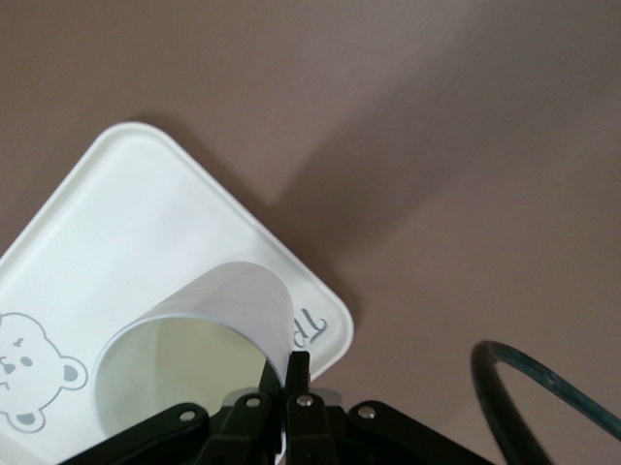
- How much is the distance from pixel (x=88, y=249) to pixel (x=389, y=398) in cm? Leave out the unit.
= 25.7
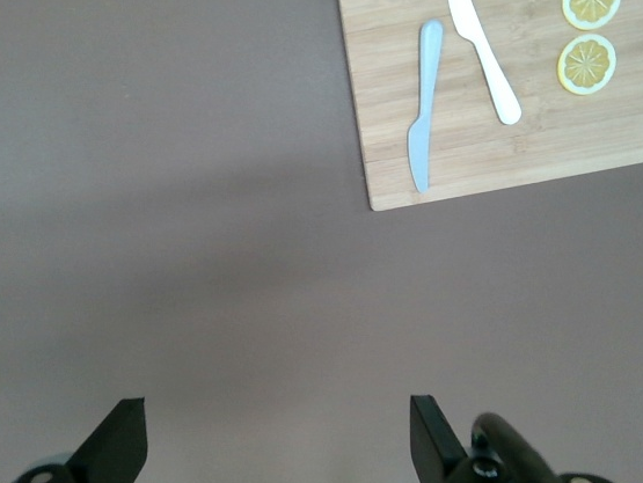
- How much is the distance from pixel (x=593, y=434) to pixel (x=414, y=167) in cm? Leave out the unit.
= 43.9
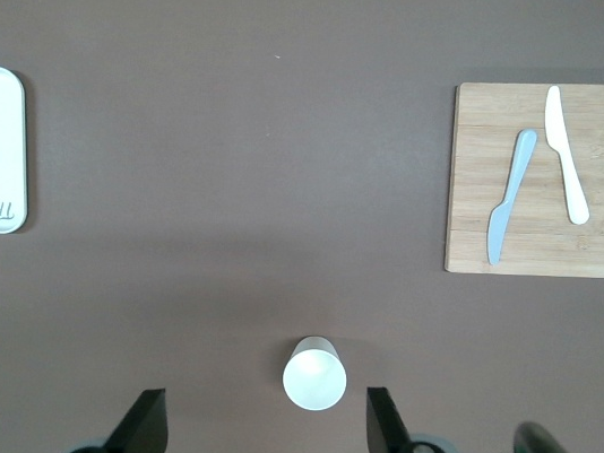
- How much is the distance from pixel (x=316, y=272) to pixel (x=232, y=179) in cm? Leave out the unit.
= 16.8
